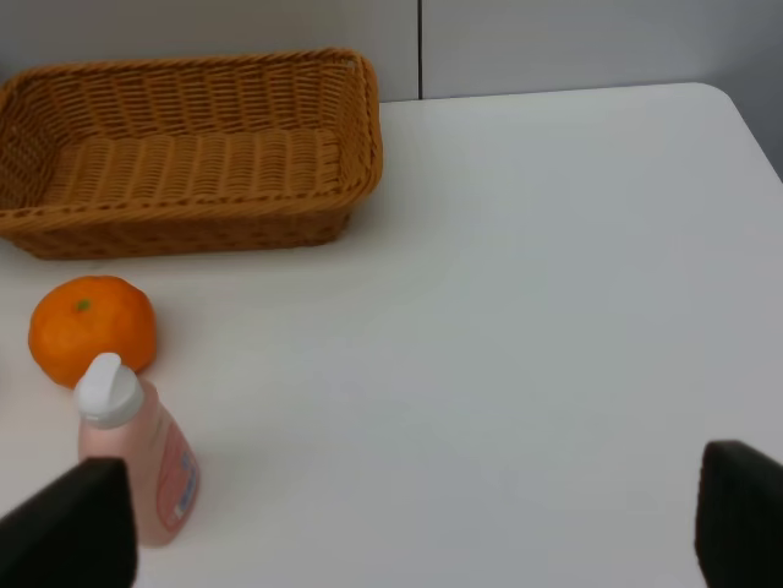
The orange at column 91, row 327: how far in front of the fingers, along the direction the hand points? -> The orange at column 91, row 327 is 0.306 m ahead.
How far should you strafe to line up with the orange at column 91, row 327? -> Best guess: 0.171 m left.
